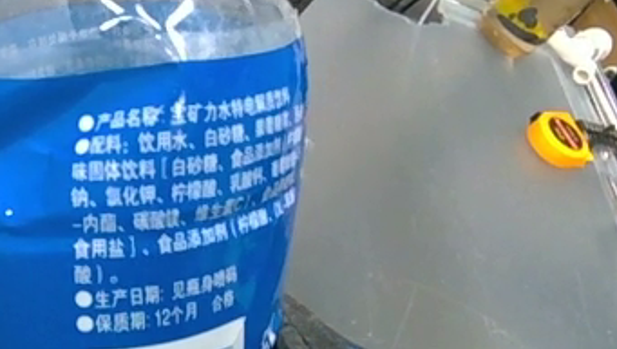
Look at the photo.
(1) What distance is the spot at (565, 235) from the camera at? Roughly is fine.
Solution: 778 mm
(2) Guess how far the spot at (145, 123) is from the lens. Roughly is fine.
Solution: 85 mm
(3) How far is the spot at (140, 100) from where the picture was taken? Roughly is fine.
Solution: 85 mm
(4) From where the camera stands, is the spot at (379, 286) or the spot at (456, 33) closer?
Solution: The spot at (379, 286)
(5) Of the two, the spot at (522, 223) and the spot at (178, 98), which one is farther back?
Solution: The spot at (522, 223)
(6) Roughly how far is the spot at (565, 235) from the spot at (145, 123) in the actual scene? Roughly is fine.
Solution: 737 mm
